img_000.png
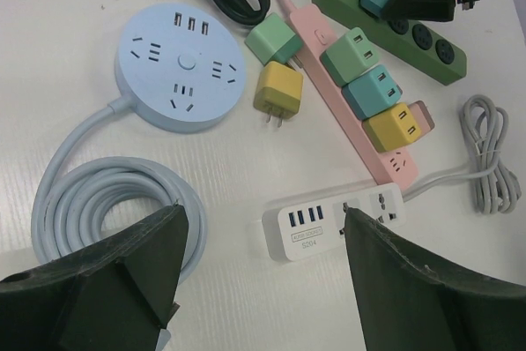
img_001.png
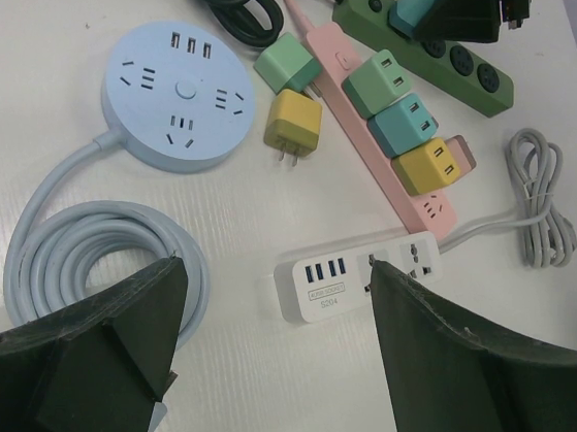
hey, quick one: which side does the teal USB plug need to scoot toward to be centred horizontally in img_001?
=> left
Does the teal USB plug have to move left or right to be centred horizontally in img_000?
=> left
